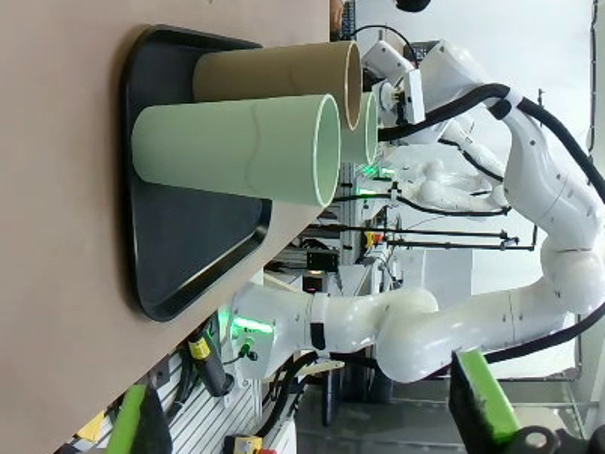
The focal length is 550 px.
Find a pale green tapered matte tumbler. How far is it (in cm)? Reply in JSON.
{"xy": [262, 146], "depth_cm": 37.1}
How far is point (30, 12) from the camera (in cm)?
29.3
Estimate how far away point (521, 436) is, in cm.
9.2
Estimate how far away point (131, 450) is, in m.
0.095
